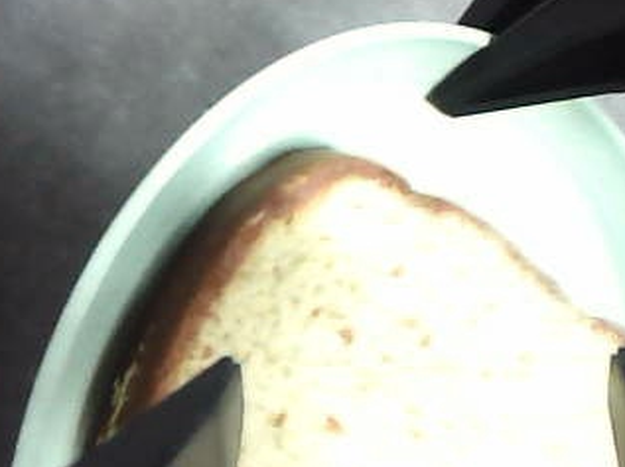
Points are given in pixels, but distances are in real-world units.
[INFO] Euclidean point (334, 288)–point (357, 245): 1.0 cm
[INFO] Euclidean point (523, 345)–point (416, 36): 7.1 cm
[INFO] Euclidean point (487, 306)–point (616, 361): 7.7 cm
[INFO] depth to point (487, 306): 19.2 cm
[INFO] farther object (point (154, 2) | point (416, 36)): point (154, 2)
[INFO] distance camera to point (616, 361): 11.4 cm
